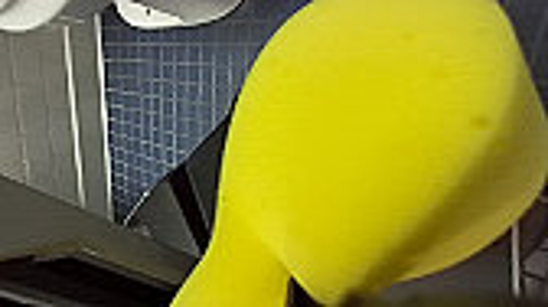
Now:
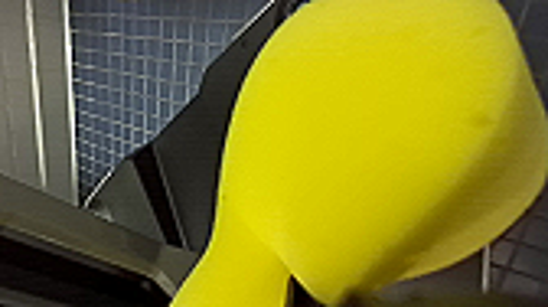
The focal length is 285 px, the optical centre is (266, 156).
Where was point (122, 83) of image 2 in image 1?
[152, 106]
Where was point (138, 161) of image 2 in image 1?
[174, 181]
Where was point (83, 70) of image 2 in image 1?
[116, 95]
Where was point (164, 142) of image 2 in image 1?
[197, 161]
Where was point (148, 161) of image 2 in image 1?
[182, 180]
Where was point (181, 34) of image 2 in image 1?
[206, 58]
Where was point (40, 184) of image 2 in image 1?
[79, 202]
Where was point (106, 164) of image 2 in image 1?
[138, 183]
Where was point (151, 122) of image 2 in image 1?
[180, 141]
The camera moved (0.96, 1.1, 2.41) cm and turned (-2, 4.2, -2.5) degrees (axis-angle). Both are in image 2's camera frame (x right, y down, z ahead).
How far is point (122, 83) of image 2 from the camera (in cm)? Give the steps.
Same point in image 1: (152, 106)
Lens distortion: small
With the camera's turn undone = (152, 106) rotated by (2, -4.2, 2.5) degrees = (129, 88)
Shift in x = 129 - 122 = 7 px, too small to triangulate
Depth ≈ 88.2 cm
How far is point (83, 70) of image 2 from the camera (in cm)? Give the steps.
Same point in image 1: (116, 95)
Lens distortion: small
With the camera's turn undone = (116, 95) rotated by (2, -4.2, 2.5) degrees = (90, 74)
Shift in x = 90 - 83 = 7 px, too small to triangulate
Depth ≈ 97.1 cm
